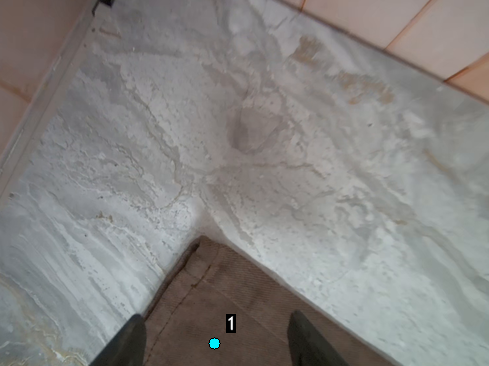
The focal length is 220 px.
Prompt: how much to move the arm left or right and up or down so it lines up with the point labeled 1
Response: Right: 0.0 centimeters, down: 5.4 centimeters.

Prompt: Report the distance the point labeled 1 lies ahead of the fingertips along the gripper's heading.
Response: ~2.6 centimeters.

